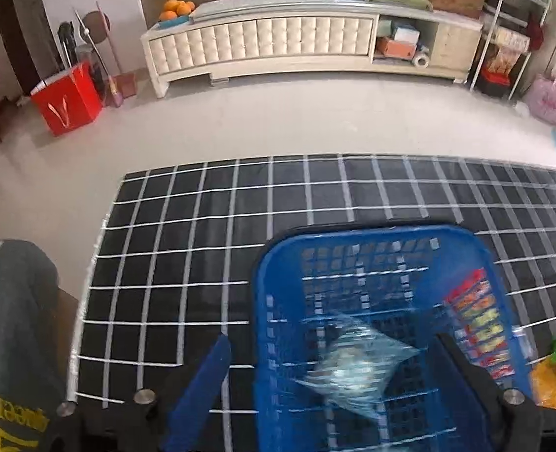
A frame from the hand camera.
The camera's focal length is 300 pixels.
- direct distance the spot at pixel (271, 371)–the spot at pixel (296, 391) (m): 0.12
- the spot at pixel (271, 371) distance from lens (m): 0.17
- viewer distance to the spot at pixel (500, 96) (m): 1.31
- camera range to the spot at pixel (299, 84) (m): 1.40
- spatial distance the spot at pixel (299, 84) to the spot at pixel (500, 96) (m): 1.18
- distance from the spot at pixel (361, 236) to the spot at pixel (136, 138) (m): 1.39
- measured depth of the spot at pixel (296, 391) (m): 0.26
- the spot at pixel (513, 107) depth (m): 1.29
